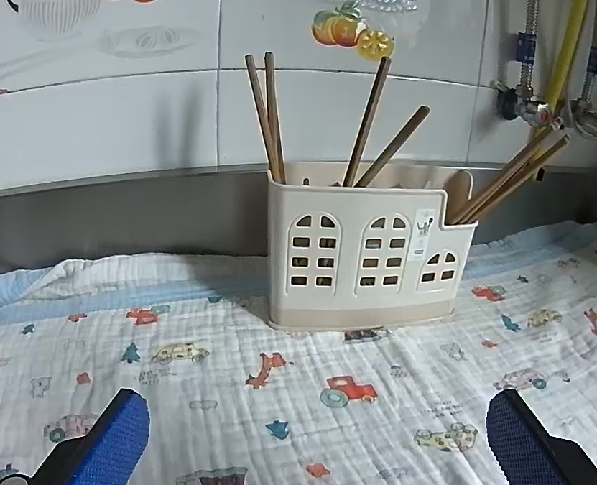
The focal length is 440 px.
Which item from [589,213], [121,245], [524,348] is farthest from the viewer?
[589,213]

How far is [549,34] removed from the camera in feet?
1.681

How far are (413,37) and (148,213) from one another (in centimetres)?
36.4

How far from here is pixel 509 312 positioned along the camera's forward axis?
0.445 m

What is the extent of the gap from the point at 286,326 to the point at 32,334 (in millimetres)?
252

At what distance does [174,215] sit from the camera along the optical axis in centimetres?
46.5

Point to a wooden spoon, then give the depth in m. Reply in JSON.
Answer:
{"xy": [458, 195], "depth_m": 0.417}

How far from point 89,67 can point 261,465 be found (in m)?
0.401

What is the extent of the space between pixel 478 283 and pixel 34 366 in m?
0.484

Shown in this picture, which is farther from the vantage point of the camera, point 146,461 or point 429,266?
point 429,266

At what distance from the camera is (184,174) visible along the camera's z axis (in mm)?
456

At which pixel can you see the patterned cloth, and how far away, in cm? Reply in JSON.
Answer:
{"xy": [312, 453], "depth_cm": 28.1}

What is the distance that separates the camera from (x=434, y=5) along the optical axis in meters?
0.461

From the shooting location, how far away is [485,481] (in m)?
0.254

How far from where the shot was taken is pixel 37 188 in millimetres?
417

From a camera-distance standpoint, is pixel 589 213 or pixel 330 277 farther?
pixel 589 213

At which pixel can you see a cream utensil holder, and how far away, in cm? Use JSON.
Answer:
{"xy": [370, 259], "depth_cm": 38.2}

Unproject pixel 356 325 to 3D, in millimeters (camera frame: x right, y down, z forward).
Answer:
(55, 78, 411)

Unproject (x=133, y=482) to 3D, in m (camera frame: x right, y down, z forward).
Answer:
(-0.111, 0.156, 0.246)

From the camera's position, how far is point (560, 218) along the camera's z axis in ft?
2.090
